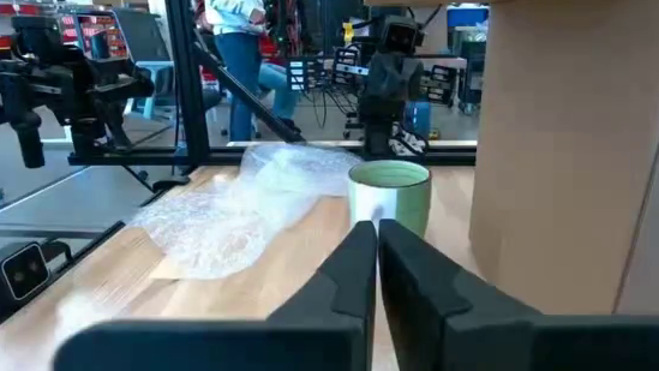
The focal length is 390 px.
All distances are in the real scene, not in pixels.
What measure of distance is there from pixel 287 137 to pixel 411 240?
0.743 m

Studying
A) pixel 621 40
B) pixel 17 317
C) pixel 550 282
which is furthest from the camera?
pixel 17 317

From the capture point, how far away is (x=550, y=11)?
255mm

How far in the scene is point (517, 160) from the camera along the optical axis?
1.057 feet

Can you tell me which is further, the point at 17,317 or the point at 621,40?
the point at 17,317

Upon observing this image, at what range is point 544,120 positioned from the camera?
10.72 inches

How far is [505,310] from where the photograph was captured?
61mm

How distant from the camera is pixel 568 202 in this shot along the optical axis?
0.245 meters

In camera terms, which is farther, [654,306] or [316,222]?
[316,222]

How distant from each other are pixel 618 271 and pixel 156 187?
67.1 centimetres

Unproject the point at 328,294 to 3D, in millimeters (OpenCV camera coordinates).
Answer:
(0, 18, 66)

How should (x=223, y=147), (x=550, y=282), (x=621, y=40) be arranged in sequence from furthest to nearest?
(x=223, y=147) > (x=550, y=282) > (x=621, y=40)

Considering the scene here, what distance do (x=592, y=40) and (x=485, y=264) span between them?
0.262 metres

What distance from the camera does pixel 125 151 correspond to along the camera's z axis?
83.0 cm

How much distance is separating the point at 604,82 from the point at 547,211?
0.102 m

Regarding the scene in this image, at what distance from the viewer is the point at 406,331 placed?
77 mm

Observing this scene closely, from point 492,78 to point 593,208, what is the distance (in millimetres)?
202

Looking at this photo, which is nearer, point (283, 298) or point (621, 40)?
point (621, 40)

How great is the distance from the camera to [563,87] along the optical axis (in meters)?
0.245

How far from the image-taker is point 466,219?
1.738ft

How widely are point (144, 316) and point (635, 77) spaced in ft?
1.339

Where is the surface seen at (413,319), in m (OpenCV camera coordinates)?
(0.016, 0.025, 0.073)

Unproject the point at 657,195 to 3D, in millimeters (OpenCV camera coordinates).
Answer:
(157, 5, 180)
